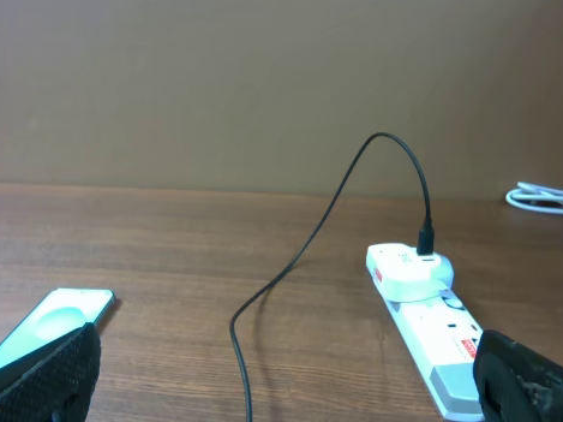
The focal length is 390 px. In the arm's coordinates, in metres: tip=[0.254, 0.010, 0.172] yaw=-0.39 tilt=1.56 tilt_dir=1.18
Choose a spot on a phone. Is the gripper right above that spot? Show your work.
Phone: pixel (71, 307)
Spot straight below the gripper: below the picture
Gap right in the picture: about -0.206 m
Gap up in the picture: about 0.220 m
Picture right, in the arm's axes = (cos(yaw), sin(yaw)) = (cos(-0.39), sin(-0.39)) = (0.925, -0.380)
Picture up, in the arm's axes = (-sin(yaw), cos(yaw)) = (0.380, 0.925)
Move = gap right * picture right + gap up * picture up = -0.206 * (0.925, -0.380) + 0.220 * (0.380, 0.925) = (-0.107, 0.282) m
Goal = tip + move = (0.254, 0.010) + (-0.107, 0.282) = (0.147, 0.292) m
Distance to move = sqrt((-0.107)^2 + 0.282^2) = 0.302 m
Lined up (within 0.02 m)? 0.302 >= 0.02, so no
